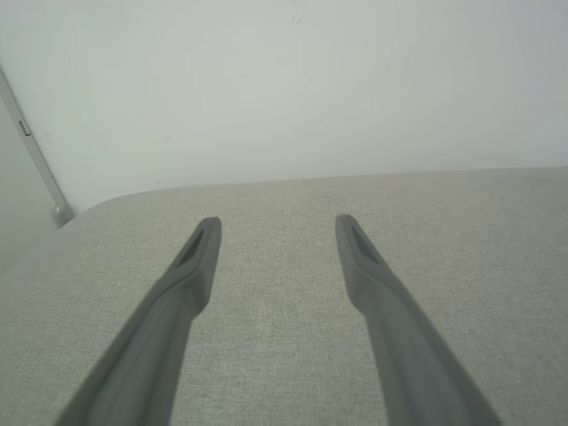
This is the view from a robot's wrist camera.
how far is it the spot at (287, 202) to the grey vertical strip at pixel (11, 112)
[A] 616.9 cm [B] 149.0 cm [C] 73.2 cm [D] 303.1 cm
C
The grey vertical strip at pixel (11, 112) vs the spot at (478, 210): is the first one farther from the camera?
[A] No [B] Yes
B
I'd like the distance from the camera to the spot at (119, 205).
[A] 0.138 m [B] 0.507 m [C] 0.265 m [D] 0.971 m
B
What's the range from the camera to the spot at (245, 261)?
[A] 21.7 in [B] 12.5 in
B
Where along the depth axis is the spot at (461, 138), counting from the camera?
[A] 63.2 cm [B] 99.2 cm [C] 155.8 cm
A
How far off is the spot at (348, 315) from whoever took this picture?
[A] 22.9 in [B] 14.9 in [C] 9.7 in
C
